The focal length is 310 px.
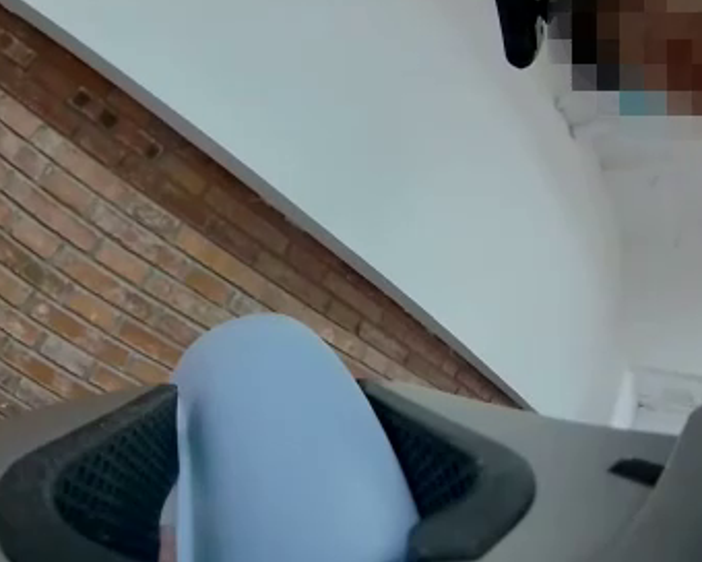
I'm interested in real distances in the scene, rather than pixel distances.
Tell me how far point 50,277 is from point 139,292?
20.2cm

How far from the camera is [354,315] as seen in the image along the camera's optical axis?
0.972 meters

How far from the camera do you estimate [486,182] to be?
101.2 cm

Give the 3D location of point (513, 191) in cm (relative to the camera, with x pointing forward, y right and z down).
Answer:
(112.0, 61.1, -31.2)

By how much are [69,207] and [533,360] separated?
1.790 m

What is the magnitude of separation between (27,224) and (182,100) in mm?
435

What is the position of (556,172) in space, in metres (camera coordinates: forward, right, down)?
(1.374, 0.996, -0.473)

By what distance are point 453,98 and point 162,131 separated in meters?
0.852

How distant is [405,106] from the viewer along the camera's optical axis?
0.775m

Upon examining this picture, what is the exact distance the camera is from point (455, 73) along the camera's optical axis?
887 millimetres

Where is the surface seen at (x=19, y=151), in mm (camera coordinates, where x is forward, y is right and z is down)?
(385, -689, -260)

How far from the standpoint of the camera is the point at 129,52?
38.5 centimetres

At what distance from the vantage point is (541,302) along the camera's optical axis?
4.523 ft

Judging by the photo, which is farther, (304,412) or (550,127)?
(550,127)

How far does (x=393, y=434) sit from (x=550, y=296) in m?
1.614

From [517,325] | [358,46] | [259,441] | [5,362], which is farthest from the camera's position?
[517,325]

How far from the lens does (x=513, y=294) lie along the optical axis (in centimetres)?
119.7

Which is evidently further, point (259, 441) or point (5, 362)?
point (5, 362)

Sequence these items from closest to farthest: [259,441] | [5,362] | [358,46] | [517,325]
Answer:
[259,441], [5,362], [358,46], [517,325]

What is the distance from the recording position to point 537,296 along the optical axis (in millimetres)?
1340

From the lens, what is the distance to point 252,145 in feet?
1.834

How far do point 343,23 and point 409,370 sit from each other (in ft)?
3.674

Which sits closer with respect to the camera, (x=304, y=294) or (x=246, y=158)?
(x=246, y=158)
